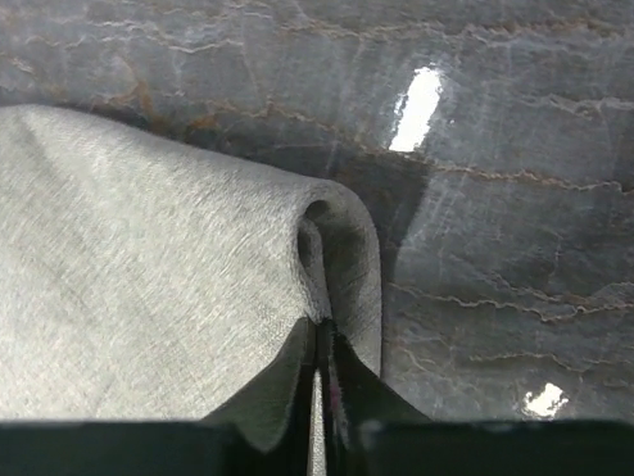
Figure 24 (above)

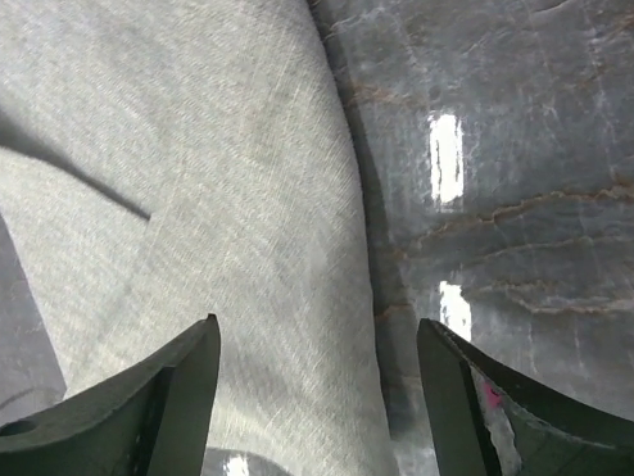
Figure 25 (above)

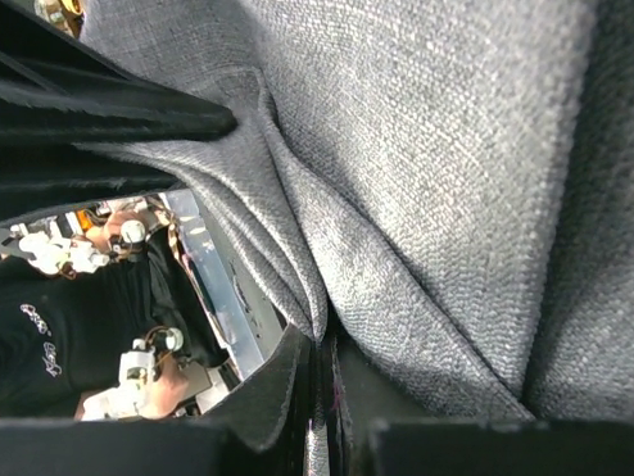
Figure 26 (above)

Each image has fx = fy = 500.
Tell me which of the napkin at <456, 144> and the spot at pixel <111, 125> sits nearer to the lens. The napkin at <456, 144> is the nearer one.
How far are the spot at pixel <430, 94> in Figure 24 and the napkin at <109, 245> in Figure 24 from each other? ~13.8 cm
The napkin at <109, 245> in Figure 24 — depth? Around 20.0 cm.
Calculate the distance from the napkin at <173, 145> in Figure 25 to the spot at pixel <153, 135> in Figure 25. ~1.5 cm
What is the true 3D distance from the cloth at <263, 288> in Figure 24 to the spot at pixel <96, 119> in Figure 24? I get 8.9 cm.
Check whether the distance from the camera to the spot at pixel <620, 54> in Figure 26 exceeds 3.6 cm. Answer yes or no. Yes.
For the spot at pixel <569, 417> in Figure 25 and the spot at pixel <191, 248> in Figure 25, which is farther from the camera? The farther one is the spot at pixel <191, 248> in Figure 25.
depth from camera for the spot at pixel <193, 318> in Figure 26 118.9 cm.
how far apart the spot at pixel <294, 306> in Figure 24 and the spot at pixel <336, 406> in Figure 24 roughly 6.9 cm
